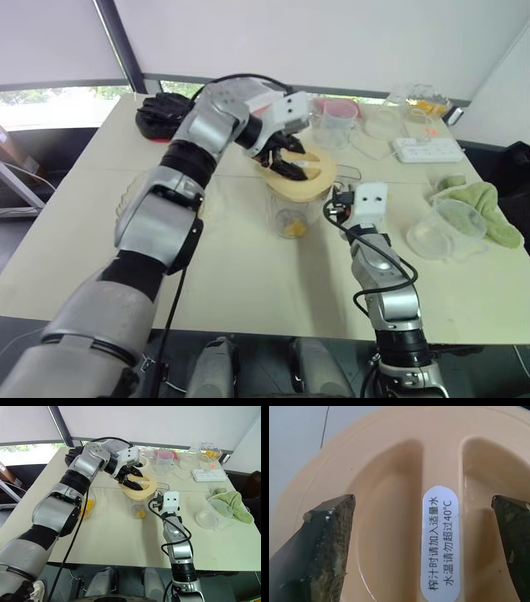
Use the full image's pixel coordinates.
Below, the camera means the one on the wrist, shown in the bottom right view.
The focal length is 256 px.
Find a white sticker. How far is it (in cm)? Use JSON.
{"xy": [440, 546], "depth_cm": 8.7}
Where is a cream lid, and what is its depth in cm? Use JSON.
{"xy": [452, 521], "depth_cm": 9.0}
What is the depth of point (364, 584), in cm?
10.3
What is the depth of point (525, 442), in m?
0.108
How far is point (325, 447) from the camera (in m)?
0.116
